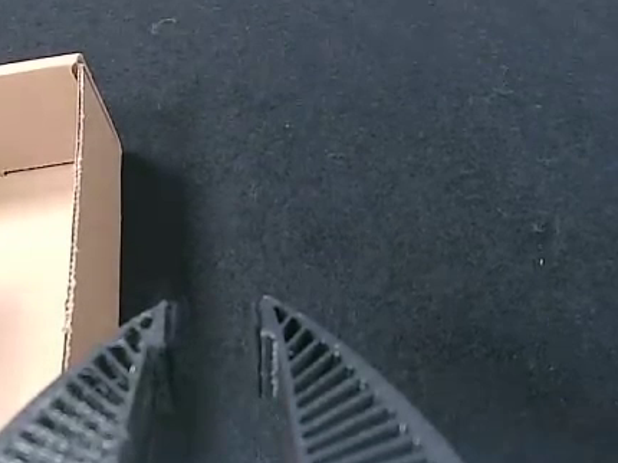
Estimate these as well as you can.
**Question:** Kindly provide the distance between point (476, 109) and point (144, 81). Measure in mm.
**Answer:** 148 millimeters

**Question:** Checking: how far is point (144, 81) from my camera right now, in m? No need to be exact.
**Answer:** 0.30 meters

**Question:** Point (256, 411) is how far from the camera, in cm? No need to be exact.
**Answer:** 22 centimeters

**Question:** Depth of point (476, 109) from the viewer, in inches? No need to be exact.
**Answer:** 11 inches

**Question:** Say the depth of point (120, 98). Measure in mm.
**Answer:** 297 millimeters

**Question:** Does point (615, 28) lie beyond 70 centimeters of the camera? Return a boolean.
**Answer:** false

